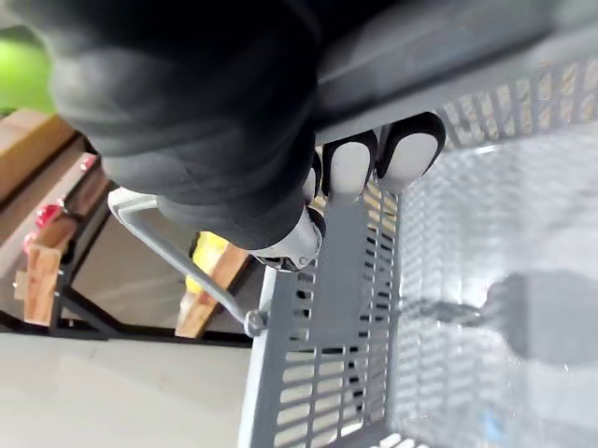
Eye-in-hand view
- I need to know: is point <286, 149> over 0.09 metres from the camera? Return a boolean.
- false
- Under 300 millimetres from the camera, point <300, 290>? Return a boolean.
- true
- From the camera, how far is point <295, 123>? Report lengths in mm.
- approximately 63 millimetres
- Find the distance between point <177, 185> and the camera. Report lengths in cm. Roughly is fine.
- approximately 6 centimetres
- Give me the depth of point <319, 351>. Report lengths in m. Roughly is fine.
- approximately 0.21 metres
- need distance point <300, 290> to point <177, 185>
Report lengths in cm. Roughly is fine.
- approximately 15 centimetres
